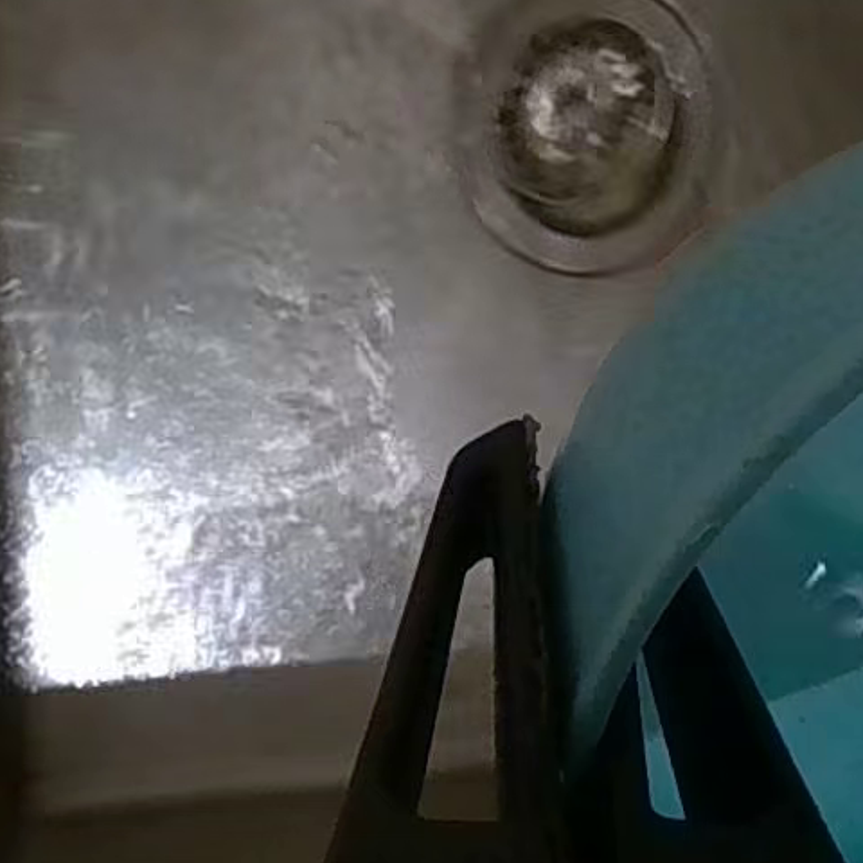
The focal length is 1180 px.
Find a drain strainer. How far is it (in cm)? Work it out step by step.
Pixel: (579, 92)
Edge pixels: (459, 124), (709, 124)
Apparent span = 709 - 459 = 250 px
Actual span ≈ 10.7 cm
Distance from the camera = focal length × actual span / apparent span = 1180 × 10.7 / 250 = 50.5 cm
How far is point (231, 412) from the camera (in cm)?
46.4
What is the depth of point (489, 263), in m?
0.48
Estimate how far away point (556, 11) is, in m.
0.47
